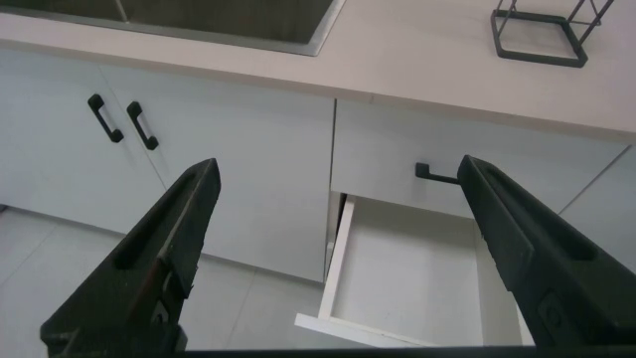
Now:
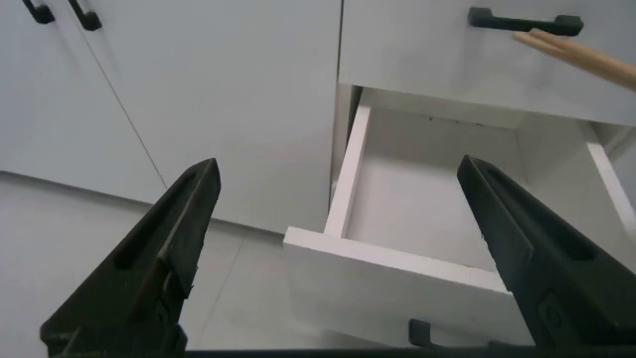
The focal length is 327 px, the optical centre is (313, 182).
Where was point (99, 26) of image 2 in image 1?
[157, 144]
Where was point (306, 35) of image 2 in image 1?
[308, 166]
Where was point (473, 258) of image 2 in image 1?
[427, 310]
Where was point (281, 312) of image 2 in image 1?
[286, 337]
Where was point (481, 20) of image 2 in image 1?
[422, 173]
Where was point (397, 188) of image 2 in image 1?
[375, 253]
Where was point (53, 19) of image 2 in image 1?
[122, 138]
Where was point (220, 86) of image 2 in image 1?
[244, 185]
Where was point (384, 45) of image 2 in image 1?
[361, 176]
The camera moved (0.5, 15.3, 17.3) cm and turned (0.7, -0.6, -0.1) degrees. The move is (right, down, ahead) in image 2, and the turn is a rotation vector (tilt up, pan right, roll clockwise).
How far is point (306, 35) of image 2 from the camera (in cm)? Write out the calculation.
Match in image 1: (308, 166)
Lens distortion: small
Without the rotation = (308, 166) rotated by (-0.7, 0.6, 0.1) degrees = (311, 170)
Disparity in y = 170 − 35 = 135 px
Pixels from centre = 170 − 182 = -12 px
Depth = (focal length × move down − pixels from centre × move ahead) / disparity = (327 × 15.3 − (-12) × 17.3) / 135 = (5003.1 − (-207.6)) / 135 = 5210.7 / 135 = 38.6 cm
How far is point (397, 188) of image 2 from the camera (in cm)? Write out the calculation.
Match in image 1: (375, 253)
Lens distortion: small
Without the rotation = (375, 253) rotated by (-0.7, 0.6, 0.1) degrees = (379, 257)
Disparity in y = 257 − 188 = 69 px
Pixels from centre = 257 − 182 = 75 px
Depth = (focal length × move down − pixels from centre × move ahead) / disparity = (327 × 15.3 − 75 × 17.3) / 69 = (5003.1 − 1297.5) / 69 = 3705.6 / 69 = 53.7 cm
